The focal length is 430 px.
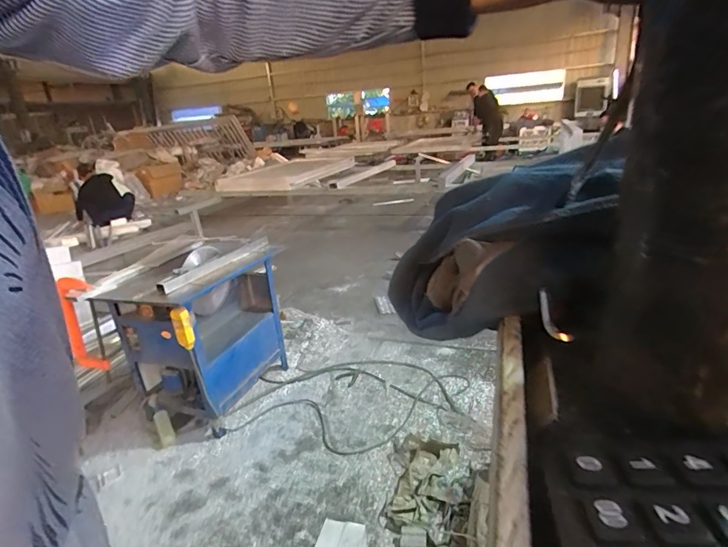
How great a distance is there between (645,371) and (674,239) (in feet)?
0.189

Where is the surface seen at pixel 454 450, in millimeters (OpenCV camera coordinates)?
(306, 599, 1439)

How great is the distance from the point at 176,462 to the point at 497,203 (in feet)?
5.347

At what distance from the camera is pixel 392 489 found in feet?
4.469

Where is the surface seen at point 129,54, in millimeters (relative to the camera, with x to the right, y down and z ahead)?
(-151, -141, 274)

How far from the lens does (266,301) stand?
1.951m

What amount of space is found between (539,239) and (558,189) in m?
0.047

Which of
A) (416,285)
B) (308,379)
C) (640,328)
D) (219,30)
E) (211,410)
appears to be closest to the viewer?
(640,328)

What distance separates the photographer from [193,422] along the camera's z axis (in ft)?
5.590

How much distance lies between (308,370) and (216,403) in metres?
0.490

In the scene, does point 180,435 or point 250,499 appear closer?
point 250,499

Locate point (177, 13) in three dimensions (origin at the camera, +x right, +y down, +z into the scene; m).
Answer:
(-0.118, -0.164, 0.269)

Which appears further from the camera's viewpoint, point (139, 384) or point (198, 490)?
point (139, 384)

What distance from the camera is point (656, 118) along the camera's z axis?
0.154 meters

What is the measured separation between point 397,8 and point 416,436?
1504 mm

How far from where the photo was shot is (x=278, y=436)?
64.35 inches

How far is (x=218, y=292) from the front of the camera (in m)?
1.652

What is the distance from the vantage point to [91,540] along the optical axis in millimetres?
320

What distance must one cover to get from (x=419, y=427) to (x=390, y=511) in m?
0.383

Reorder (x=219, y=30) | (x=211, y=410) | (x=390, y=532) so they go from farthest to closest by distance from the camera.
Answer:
(x=211, y=410) > (x=390, y=532) > (x=219, y=30)

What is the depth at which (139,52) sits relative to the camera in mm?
276

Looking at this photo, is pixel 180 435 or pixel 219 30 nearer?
pixel 219 30

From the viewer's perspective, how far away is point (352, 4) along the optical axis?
0.903 ft
